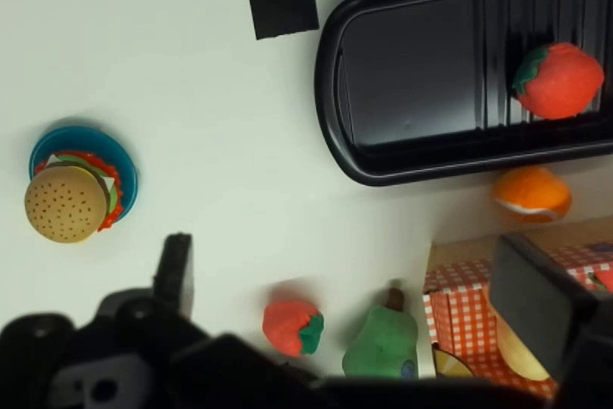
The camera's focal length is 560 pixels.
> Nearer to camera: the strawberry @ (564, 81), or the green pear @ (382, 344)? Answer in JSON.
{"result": "strawberry"}
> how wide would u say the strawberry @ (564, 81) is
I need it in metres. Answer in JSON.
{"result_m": 0.057}
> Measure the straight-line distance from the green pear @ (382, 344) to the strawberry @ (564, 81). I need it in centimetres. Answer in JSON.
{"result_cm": 26.1}
